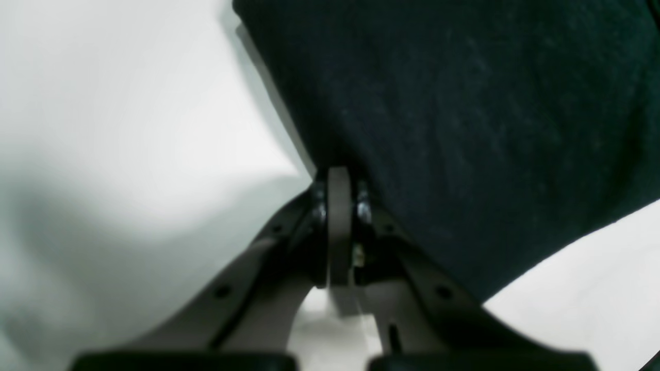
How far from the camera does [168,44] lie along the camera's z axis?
13.9 cm

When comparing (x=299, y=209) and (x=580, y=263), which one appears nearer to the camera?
(x=299, y=209)

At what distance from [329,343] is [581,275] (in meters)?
0.144

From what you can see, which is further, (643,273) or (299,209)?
(643,273)

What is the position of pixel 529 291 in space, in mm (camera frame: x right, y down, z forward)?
(108, 57, 154)

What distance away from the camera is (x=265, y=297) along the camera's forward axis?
0.068 metres

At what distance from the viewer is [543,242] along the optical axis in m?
0.134

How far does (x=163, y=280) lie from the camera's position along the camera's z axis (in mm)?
139

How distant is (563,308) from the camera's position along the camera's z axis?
0.154 metres

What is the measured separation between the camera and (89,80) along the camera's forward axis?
13.7 centimetres

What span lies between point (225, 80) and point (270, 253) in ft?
0.342

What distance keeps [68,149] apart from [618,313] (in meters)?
0.306

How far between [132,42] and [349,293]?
16.8 cm

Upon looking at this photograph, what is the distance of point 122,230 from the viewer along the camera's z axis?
139 millimetres

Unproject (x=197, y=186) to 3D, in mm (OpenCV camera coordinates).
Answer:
(-70, -1, 141)

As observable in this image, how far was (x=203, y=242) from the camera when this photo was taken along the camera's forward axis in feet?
0.462

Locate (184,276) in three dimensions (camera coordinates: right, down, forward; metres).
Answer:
(-0.076, 0.044, 0.140)

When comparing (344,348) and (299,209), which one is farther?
(344,348)

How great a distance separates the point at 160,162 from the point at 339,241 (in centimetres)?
10.3

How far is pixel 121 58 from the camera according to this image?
13.8cm

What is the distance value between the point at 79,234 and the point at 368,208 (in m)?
0.146
